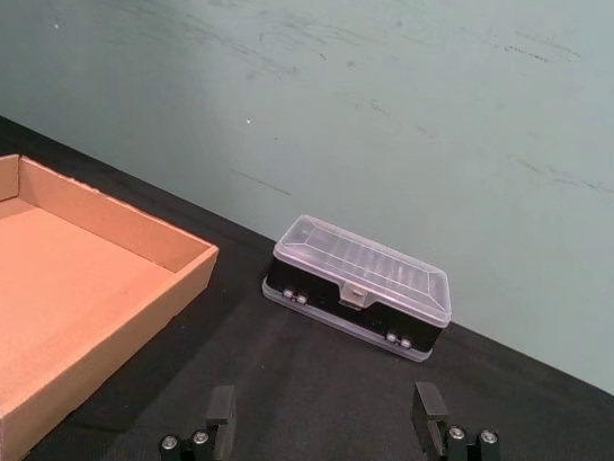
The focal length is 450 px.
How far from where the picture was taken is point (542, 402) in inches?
15.35

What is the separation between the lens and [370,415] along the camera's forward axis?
11.99 inches

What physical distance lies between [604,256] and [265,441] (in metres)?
0.589

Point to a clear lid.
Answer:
(359,287)

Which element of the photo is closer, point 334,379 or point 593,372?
point 334,379

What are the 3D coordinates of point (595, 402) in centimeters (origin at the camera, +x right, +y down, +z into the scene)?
(27.1, 16.2, 41.9)

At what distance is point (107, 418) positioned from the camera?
233 millimetres

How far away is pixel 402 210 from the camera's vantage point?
0.704m

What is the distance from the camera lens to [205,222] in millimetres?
464

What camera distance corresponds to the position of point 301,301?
372mm

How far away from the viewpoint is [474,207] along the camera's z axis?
0.669m

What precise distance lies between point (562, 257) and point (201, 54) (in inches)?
25.11

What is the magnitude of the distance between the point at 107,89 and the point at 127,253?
55.5 cm

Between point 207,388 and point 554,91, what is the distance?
57.3cm

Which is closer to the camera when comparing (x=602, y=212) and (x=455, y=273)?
(x=602, y=212)

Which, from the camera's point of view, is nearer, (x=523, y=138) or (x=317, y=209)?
(x=523, y=138)

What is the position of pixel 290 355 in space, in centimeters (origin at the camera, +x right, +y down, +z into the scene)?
(-1.3, 9.4, 33.1)

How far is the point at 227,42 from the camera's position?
70.4cm
